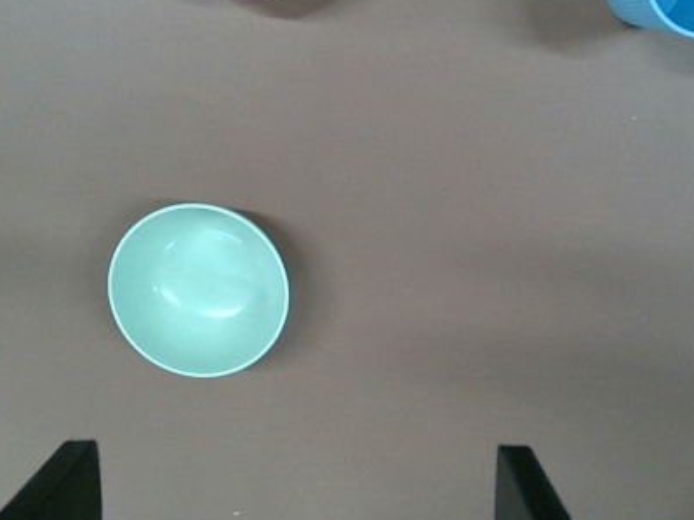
If I'm looking through this camera, how far away is the green bowl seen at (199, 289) in centimetres? About 54.9 centimetres.
Which way should I jog the tool to line it up with the green bowl, left or right? Left.
